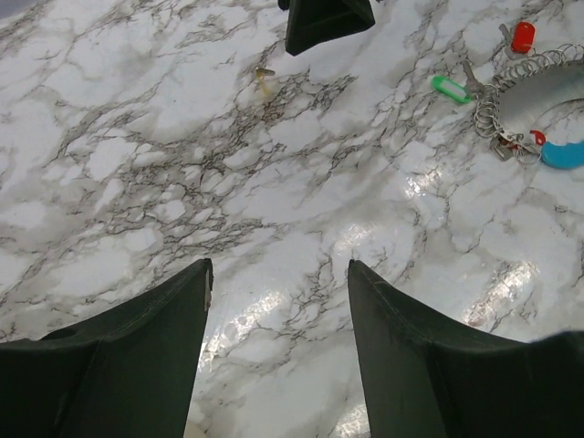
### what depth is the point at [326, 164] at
I'd estimate 0.387 meters.

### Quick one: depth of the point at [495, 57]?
That's 0.426 meters.

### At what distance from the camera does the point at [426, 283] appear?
It's about 0.351 meters away.

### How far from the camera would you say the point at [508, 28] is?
I'd say 0.438 meters.

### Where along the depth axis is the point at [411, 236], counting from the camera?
Maybe 0.364 meters.

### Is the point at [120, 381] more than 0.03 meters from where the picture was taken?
yes

